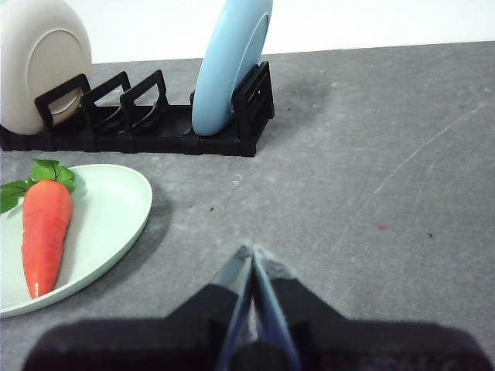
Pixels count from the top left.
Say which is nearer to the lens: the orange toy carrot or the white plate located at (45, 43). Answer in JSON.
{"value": "orange toy carrot"}
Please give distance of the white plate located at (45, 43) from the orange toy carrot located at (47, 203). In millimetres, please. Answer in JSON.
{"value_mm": 232}
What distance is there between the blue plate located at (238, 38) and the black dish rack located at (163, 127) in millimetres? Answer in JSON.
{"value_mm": 206}
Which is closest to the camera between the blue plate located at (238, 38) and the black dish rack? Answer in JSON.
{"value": "blue plate"}
